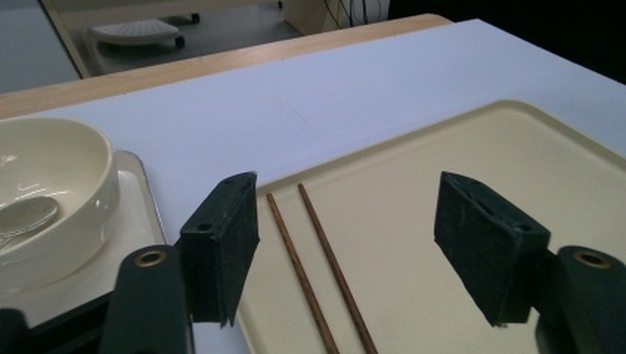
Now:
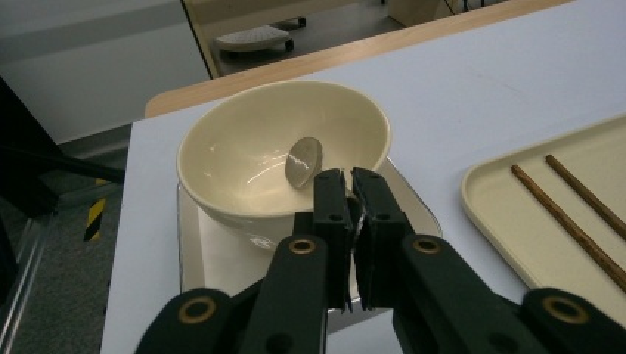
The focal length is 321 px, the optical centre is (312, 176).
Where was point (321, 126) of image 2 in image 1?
[77, 160]
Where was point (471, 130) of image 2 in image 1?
[252, 158]
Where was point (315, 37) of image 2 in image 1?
[209, 36]
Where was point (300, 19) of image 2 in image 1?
[193, 15]
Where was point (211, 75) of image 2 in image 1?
[80, 72]
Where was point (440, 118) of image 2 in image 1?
[230, 146]
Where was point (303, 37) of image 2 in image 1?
[196, 35]
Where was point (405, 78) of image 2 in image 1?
[213, 103]
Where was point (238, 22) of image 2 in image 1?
[109, 15]
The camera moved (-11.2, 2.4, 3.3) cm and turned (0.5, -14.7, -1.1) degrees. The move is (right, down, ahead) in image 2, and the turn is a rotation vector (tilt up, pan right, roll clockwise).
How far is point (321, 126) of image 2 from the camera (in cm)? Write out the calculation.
Same point in image 1: (77, 160)
Lens distortion: small
With the camera's turn undone = (77, 160) rotated by (-0.5, 14.7, 1.1) degrees = (186, 162)
Shift in x = 186 - 321 = -135 px
Pixels from centre = 186 - 312 = -126 px
Depth = (focal length · move right - pixels from centre · move ahead) / shift = (321 · (-11.2) - (-126) · 3.3) / (-135) = (-3595.2 - (-415.8)) / (-135) = -3179.4 / (-135) = 23.6 cm
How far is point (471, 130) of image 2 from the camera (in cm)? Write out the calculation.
Same point in image 1: (252, 158)
Lens distortion: small
With the camera's turn undone = (252, 158) rotated by (-0.5, 14.7, 1.1) degrees = (335, 161)
Shift in x = 335 - 471 = -136 px
Pixels from centre = 335 - 312 = 23 px
Depth = (focal length · move right - pixels from centre · move ahead) / shift = (321 · (-11.2) - 23 · 3.3) / (-136) = (-3595.2 - 75.9) / (-136) = -3671.1 / (-136) = 27.0 cm
